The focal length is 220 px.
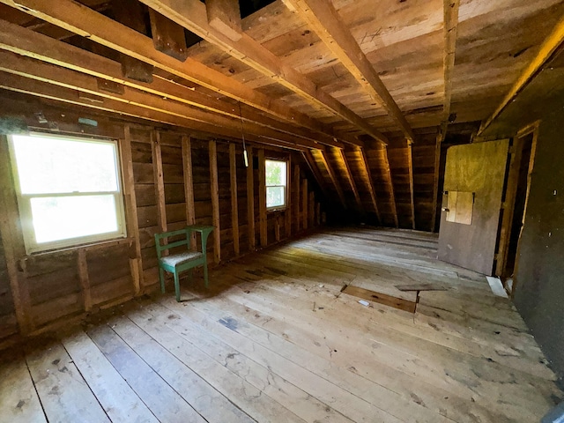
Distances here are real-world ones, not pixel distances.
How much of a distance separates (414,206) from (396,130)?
231 centimetres

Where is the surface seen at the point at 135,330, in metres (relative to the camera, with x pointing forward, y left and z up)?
(2.07, 1.36, -1.10)

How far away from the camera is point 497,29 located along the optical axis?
1.20m

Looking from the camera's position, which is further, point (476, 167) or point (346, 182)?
point (346, 182)

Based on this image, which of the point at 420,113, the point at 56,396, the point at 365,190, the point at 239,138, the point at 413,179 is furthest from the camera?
the point at 365,190

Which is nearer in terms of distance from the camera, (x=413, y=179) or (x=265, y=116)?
(x=265, y=116)

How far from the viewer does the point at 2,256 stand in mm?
1874

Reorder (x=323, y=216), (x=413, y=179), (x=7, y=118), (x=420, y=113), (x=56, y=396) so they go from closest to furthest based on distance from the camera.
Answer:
(x=56, y=396) < (x=7, y=118) < (x=420, y=113) < (x=413, y=179) < (x=323, y=216)

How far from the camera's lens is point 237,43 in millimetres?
1146

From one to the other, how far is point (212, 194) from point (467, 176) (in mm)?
3777

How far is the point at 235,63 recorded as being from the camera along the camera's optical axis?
4.93 ft

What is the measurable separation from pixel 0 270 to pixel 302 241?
4226 millimetres

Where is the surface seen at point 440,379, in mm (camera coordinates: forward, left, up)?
(1506, -1064, -1129)

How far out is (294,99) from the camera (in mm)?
2227

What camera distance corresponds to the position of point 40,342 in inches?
75.9

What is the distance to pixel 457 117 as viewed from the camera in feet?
9.46

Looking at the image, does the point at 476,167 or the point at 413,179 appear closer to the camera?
the point at 476,167

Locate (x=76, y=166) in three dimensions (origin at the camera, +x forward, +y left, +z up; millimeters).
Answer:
(2250, 2068, 456)

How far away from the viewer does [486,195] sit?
302cm

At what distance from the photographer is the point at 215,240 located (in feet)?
11.9

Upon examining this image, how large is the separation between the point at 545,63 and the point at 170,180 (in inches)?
138

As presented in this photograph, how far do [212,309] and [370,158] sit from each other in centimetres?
401

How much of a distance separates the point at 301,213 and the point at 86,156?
447 centimetres
